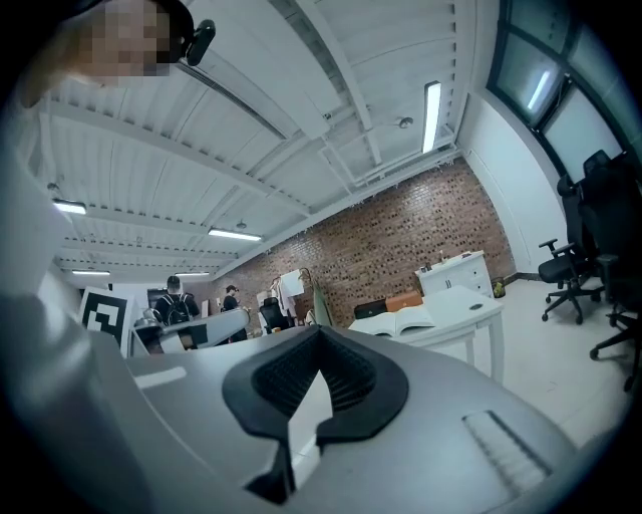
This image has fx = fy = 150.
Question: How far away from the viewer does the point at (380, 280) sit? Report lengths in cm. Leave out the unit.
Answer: 261.0

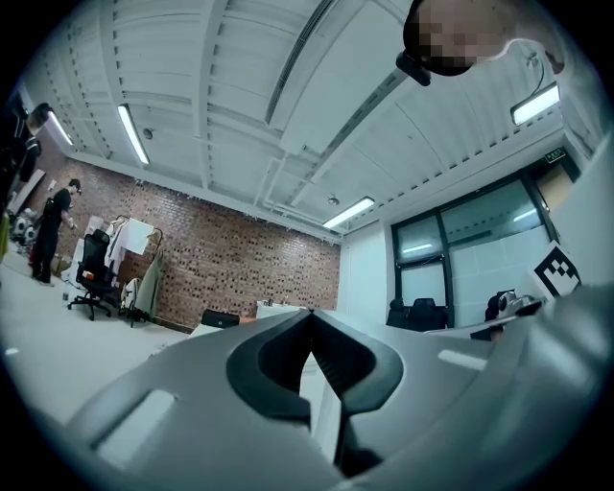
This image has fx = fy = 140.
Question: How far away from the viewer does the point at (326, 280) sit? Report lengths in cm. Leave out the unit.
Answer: 330.1

